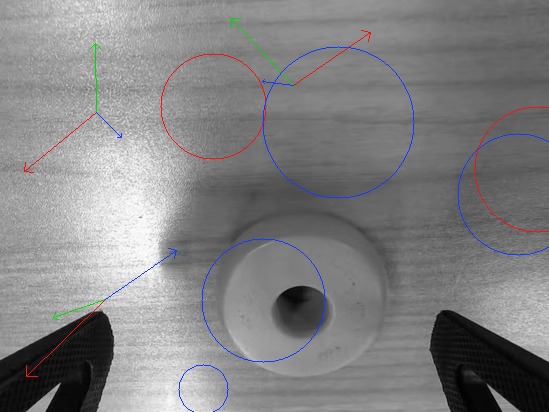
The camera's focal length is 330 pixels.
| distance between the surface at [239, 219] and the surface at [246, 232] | 1 cm. |
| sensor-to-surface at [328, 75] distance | 10 cm. |
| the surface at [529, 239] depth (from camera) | 11 cm. |
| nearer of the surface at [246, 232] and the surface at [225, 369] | The surface at [246, 232]. |
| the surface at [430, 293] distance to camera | 12 cm. |
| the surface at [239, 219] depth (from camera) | 11 cm. |
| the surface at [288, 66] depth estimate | 10 cm. |
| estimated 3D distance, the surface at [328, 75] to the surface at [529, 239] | 9 cm. |
